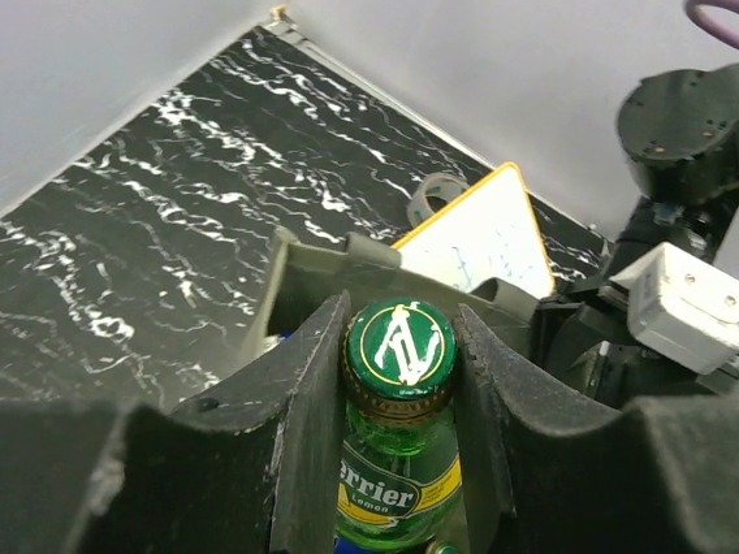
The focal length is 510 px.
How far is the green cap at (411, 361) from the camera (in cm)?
9.8
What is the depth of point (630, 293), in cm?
27.3
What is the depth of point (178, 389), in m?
0.542
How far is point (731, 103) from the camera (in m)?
0.260
